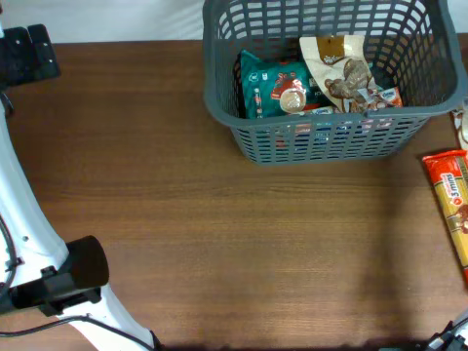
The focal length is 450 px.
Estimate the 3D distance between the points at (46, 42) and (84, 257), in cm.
29.4
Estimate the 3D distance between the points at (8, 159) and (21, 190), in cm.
3.2
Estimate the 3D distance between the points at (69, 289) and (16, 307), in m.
0.054
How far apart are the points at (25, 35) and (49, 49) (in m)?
0.034
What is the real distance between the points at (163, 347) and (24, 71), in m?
0.452
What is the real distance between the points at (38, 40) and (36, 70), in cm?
4.7
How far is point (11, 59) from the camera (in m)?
0.526
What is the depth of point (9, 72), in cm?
51.9
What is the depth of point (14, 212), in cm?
42.1
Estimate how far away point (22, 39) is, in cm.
55.3
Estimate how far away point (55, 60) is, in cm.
58.8
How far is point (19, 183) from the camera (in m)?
0.434
